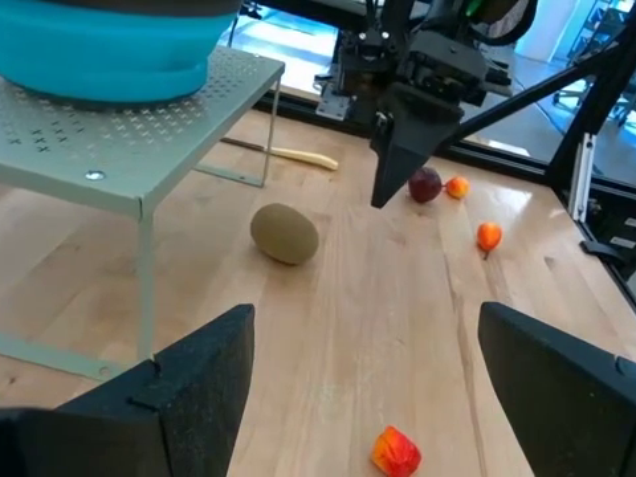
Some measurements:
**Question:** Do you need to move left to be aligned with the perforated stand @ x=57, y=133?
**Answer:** Yes

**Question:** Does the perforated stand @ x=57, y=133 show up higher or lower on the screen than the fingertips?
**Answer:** Higher

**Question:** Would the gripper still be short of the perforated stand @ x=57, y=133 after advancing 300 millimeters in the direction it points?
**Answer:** No

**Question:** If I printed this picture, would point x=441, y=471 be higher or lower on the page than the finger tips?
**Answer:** Lower

